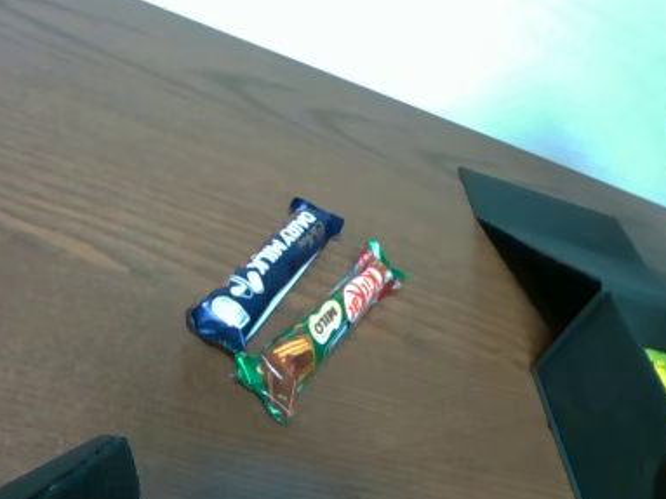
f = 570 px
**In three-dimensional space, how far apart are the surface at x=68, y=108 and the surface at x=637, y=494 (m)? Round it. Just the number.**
0.42

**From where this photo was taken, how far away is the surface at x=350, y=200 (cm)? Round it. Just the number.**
44

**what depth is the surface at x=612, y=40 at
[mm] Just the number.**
583

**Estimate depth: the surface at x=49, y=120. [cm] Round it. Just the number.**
38

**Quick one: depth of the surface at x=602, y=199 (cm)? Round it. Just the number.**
63

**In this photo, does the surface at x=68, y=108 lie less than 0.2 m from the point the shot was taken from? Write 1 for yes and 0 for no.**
0

